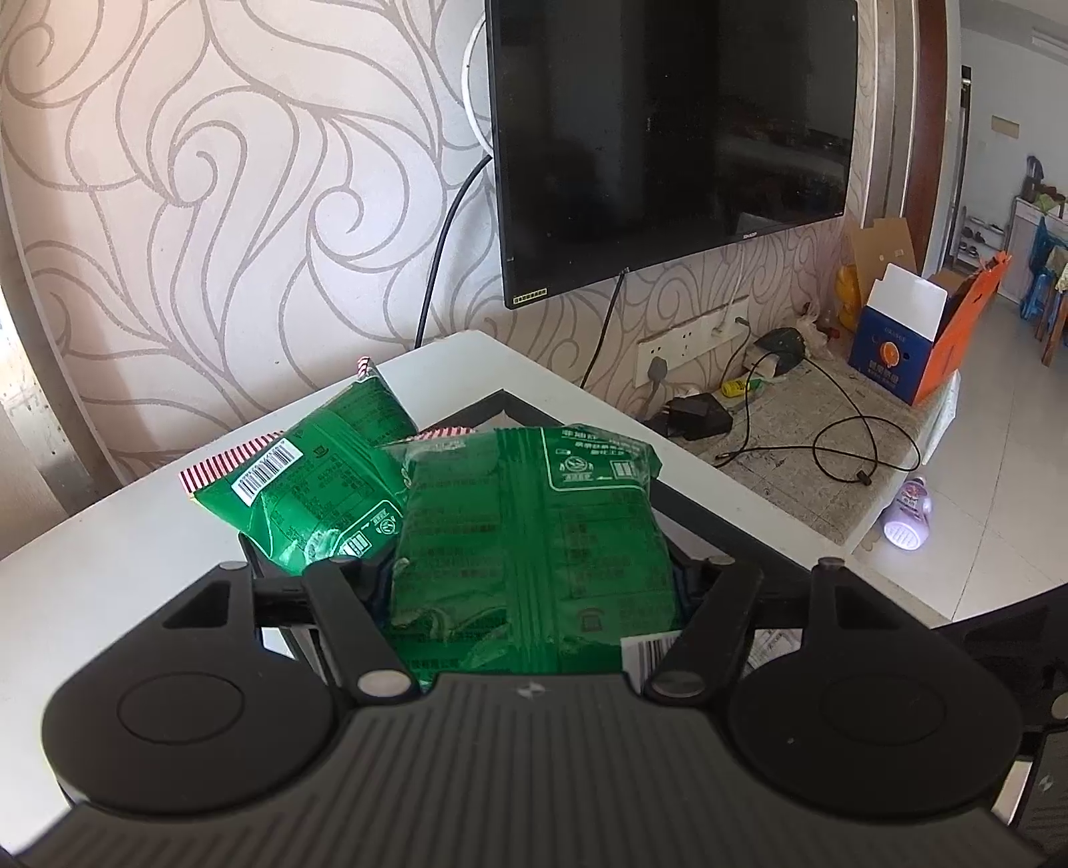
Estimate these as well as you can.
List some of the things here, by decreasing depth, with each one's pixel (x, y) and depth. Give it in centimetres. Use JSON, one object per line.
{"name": "purple plastic bottle", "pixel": [905, 523], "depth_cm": 119.3}
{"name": "yellow plastic bag", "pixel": [848, 290], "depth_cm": 118.2}
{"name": "white power strip", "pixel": [693, 339], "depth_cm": 90.2}
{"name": "black power adapter", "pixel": [701, 416], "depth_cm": 87.6}
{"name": "black flat-screen television", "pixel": [631, 134], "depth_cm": 48.8}

